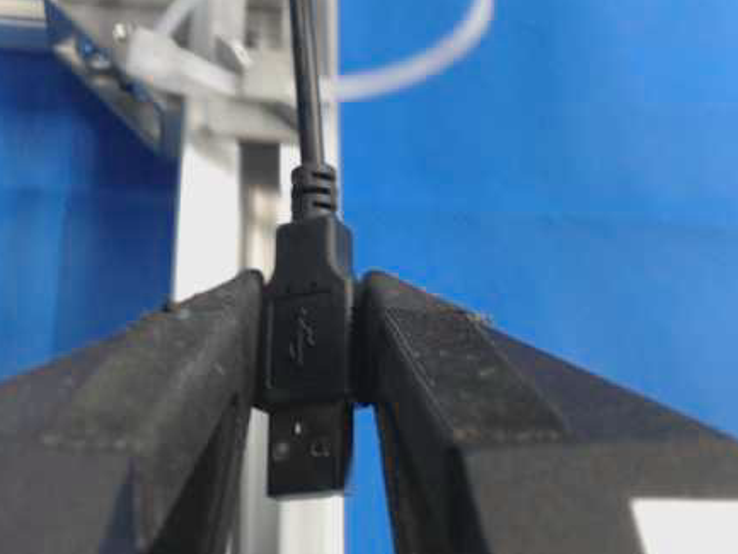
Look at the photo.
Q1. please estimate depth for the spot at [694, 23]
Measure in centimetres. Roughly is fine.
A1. approximately 28 cm

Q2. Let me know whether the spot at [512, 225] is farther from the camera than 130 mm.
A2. yep

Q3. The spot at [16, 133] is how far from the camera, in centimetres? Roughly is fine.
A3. approximately 22 cm

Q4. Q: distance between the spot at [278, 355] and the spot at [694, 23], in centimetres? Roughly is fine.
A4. approximately 17 cm

